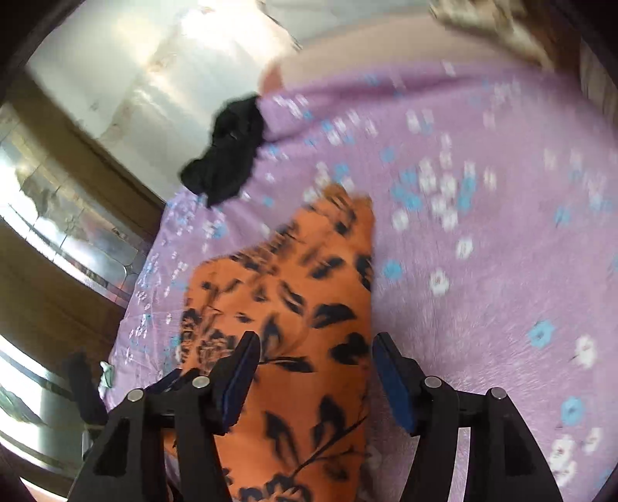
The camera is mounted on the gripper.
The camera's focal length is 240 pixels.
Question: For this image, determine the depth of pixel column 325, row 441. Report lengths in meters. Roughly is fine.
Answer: About 0.11 m.

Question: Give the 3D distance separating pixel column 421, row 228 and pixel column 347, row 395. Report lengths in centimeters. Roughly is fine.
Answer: approx 17 cm

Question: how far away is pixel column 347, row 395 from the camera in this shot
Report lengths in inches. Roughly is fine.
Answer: 5 in from the camera.

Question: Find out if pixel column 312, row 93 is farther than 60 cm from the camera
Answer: No

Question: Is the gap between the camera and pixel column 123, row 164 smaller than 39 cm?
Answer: No

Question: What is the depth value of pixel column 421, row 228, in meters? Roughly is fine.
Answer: About 0.22 m from the camera.

